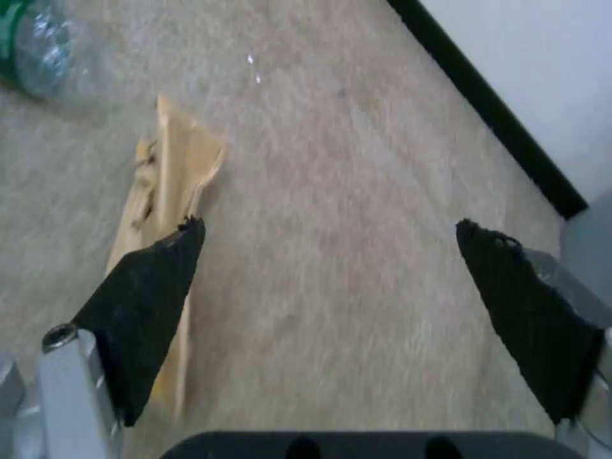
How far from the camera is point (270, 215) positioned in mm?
319

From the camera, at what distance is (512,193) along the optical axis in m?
0.631

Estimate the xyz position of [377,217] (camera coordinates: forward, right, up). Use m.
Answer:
(0.397, 0.092, 0.014)

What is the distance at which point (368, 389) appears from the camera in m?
0.291

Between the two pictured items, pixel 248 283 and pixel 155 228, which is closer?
pixel 155 228

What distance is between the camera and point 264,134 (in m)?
0.362

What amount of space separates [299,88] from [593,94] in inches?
23.23

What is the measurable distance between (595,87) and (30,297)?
86.5 cm

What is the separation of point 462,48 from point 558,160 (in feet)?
0.908

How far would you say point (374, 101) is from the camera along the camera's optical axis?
0.516 meters

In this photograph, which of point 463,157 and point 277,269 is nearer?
point 277,269

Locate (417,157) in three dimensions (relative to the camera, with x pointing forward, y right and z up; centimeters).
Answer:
(51.0, 18.6, 9.2)

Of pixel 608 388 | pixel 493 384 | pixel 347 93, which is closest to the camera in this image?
pixel 608 388

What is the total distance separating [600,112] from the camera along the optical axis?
0.600 metres

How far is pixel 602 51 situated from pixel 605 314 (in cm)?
73.4

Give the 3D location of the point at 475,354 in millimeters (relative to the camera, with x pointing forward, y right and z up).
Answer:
(380, 210, -114)

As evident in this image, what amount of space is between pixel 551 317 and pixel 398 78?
22.93 inches

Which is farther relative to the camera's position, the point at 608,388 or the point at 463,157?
the point at 463,157

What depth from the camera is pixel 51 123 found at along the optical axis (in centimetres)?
25.2

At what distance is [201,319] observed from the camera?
9.66 inches

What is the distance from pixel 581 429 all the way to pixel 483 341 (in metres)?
0.373

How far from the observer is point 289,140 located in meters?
0.378

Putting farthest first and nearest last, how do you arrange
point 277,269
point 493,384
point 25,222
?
1. point 493,384
2. point 277,269
3. point 25,222
